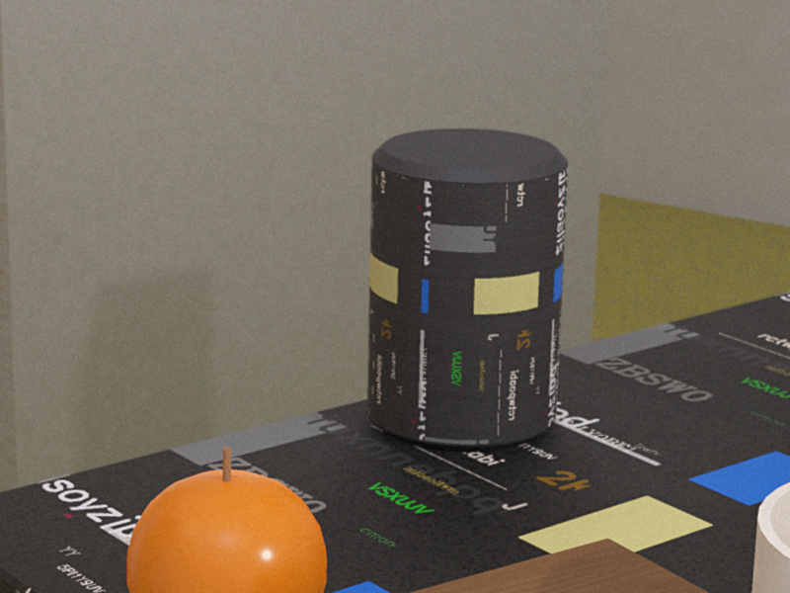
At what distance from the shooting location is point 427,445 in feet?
2.638

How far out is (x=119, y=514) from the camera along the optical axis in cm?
74.2

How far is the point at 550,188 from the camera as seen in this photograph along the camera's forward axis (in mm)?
784

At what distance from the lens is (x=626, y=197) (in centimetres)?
358.3

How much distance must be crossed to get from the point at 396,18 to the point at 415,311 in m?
0.791

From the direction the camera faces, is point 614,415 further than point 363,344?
No

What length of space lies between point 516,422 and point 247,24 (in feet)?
2.373

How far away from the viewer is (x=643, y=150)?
3.544 m

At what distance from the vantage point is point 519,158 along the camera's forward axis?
78.9cm

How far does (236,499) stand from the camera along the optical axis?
62.0 centimetres

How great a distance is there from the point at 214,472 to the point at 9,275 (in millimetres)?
793

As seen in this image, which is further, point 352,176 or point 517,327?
point 352,176

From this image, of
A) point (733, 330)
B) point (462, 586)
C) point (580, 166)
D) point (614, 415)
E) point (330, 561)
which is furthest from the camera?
point (580, 166)

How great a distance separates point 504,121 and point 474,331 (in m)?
0.873

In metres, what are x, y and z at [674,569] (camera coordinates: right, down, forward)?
(0.093, 0.091, 0.708)

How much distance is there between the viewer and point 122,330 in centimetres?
146.9

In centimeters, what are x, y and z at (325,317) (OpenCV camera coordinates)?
(-5.2, 1.6, 158.1)
